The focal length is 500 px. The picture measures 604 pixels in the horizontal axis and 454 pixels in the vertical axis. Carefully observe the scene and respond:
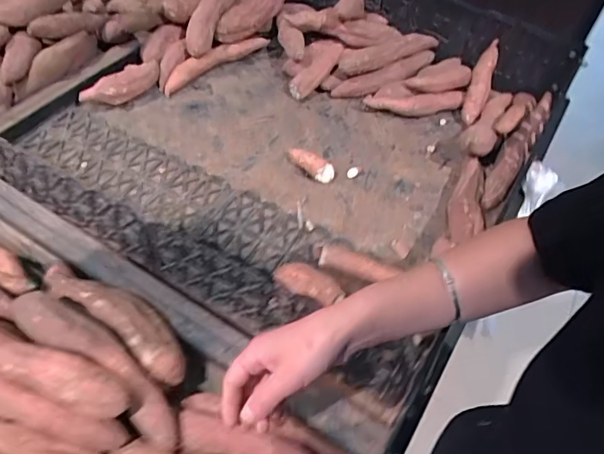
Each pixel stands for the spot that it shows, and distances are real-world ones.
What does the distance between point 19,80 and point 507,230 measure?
33.72 inches

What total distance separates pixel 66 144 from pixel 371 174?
0.526 metres

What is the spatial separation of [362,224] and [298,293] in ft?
0.632

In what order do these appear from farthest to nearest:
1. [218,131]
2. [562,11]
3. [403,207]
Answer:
[562,11] > [218,131] > [403,207]

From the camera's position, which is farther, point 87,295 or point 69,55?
point 69,55

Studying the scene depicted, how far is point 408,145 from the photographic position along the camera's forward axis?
35.90 inches

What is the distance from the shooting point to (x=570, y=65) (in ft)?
2.950

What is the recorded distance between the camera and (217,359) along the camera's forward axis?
61.9 centimetres

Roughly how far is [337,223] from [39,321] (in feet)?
1.428

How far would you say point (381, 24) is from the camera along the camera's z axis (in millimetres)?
1025

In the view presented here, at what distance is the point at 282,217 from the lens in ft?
2.590

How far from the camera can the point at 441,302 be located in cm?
46.0

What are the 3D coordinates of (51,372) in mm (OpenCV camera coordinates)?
(-246, 143, 491)

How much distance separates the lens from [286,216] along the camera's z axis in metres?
0.793

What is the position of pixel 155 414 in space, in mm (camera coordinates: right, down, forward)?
(-150, 193, 514)

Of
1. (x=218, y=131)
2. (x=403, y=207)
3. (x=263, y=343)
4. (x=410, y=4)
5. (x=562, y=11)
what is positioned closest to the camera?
(x=263, y=343)

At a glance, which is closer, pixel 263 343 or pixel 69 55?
pixel 263 343

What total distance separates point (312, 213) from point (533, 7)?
107.0 cm

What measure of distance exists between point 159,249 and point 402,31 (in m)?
0.700

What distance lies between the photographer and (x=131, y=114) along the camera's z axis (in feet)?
2.987

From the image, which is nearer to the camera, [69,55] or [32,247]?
[32,247]

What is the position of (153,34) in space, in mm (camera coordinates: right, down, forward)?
(-288, -372, 968)

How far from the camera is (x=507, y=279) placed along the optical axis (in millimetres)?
465
